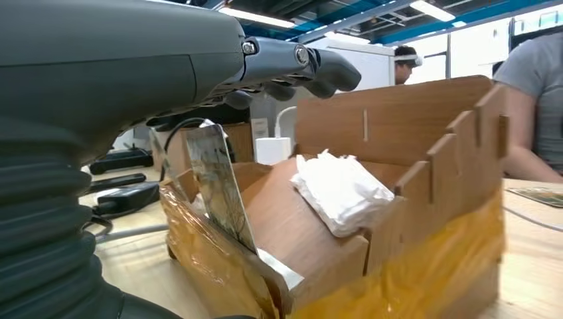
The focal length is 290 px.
Please tell me the depth of pixel column 514, row 136 as seen from the camera. Use centimeters. Round it. Answer: 68
What's the z-distance of pixel column 247, row 156 from the camera? Use centimeters. Round it. Answer: 83
What's the distance to pixel column 477, row 94 from the camera position? Use centimeters. Round it. Answer: 17
